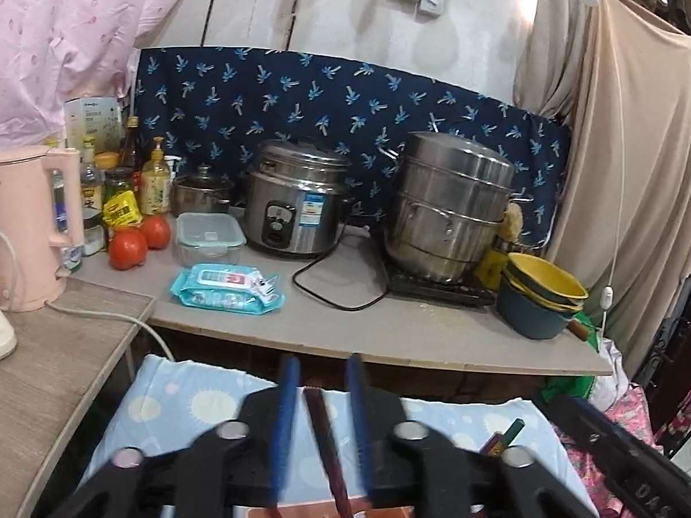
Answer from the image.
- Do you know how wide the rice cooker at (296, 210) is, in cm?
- 23.2 cm
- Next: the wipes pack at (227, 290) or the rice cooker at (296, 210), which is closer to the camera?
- the wipes pack
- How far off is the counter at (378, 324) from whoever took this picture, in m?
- 0.663 m
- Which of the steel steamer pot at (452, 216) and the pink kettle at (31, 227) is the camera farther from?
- the steel steamer pot
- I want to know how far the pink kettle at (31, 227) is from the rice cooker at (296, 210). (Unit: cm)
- 54.3 cm
